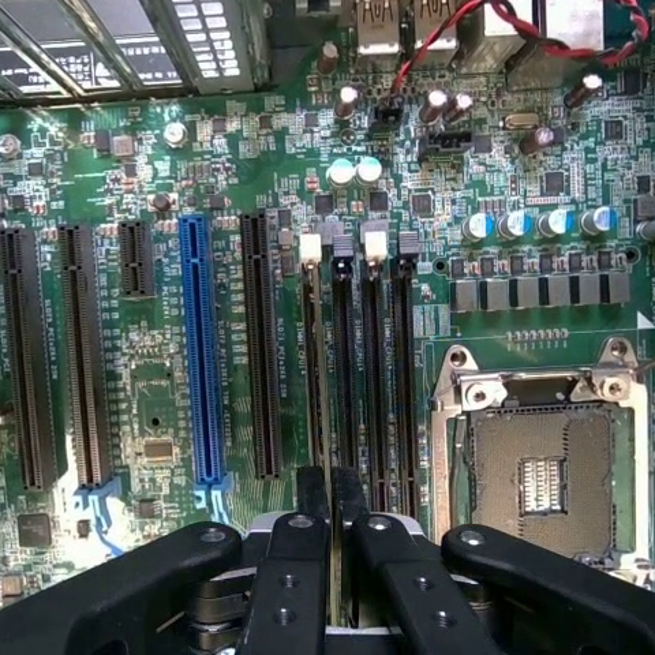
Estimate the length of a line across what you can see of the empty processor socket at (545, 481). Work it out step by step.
Real span ~ 4.9 cm
Endpoints: (474, 481), (610, 481)
Span in the image = 610 - 474 = 136 px
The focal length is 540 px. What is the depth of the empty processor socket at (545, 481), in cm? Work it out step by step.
Depth = focal length * real span / span in the image = 540 * 4.9 / 136 = 19.5 cm
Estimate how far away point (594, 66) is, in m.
0.182
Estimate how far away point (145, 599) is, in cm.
8.7
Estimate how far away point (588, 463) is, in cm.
19.0
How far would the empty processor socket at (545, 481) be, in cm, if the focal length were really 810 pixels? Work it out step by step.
Depth = focal length * real span / span in the image = 810 * 4.9 / 136 = 29.2 cm
